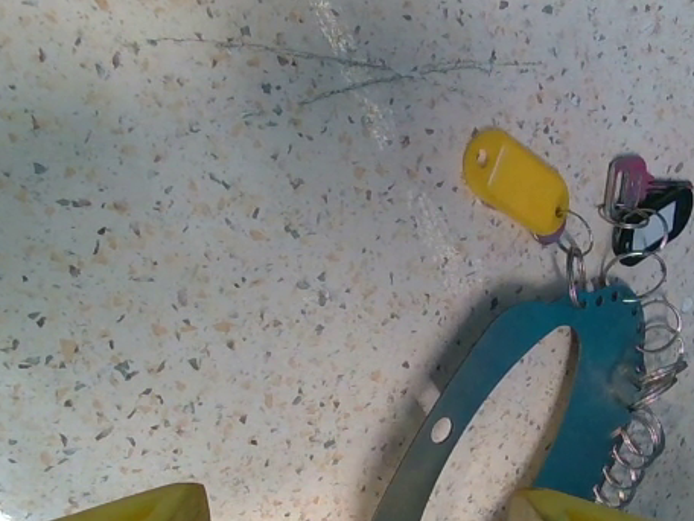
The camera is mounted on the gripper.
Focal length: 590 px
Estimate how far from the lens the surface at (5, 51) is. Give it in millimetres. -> 126 mm from the camera.
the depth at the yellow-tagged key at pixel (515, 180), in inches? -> The camera is 7.6 in from the yellow-tagged key at pixel (515, 180).
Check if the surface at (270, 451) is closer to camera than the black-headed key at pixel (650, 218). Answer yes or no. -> Yes.
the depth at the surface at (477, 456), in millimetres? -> Roughly 215 mm.
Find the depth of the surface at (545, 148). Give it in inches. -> The surface at (545, 148) sits about 8.0 in away.
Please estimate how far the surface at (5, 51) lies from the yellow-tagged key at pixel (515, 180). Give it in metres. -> About 0.144 m apart.
